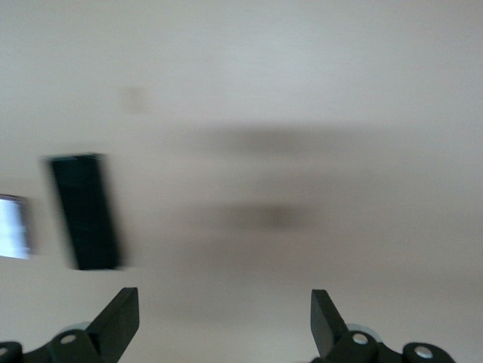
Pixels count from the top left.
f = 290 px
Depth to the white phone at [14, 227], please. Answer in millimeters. ~389 mm
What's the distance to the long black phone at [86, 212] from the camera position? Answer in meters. ~0.377 m
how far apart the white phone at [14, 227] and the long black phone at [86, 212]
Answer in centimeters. ~10.6 cm
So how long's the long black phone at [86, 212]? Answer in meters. ~0.158 m
